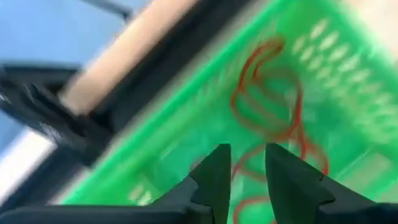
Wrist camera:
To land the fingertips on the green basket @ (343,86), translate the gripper 5 cm right, 2 cm up and 3 cm forward.
